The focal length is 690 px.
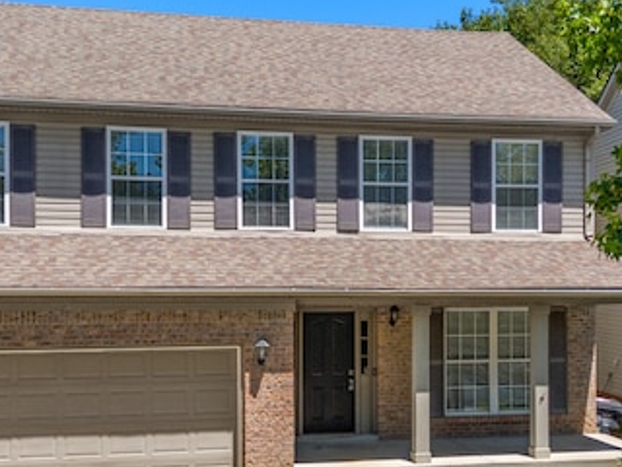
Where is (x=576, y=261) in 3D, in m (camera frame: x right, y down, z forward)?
(4.68, 0.51, 12.08)

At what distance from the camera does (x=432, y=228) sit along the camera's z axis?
1258cm

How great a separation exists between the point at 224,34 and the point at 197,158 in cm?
430

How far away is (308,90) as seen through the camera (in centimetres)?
1298

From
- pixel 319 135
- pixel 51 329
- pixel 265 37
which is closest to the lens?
pixel 51 329

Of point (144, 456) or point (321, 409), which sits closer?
point (144, 456)

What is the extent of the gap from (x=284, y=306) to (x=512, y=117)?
545 cm

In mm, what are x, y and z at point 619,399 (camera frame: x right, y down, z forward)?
(8273, 4462, 18090)

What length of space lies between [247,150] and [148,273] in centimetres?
300

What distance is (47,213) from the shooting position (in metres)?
11.5

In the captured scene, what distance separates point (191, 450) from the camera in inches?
418

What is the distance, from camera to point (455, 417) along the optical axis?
1263 cm

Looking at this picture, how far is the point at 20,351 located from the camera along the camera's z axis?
1018 cm

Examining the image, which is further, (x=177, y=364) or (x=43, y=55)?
(x=43, y=55)

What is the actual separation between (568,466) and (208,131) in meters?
8.20

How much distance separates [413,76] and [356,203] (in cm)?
327

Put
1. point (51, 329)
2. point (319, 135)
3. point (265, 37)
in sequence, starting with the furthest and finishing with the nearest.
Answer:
1. point (265, 37)
2. point (319, 135)
3. point (51, 329)

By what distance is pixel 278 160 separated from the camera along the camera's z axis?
40.5 ft

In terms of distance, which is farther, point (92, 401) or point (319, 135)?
point (319, 135)

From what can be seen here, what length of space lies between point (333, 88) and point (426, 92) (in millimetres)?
1789

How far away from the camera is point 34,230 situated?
37.5 feet

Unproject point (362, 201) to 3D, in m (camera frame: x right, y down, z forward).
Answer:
(0.94, -0.56, 12.52)

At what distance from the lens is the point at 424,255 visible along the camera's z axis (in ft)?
39.0
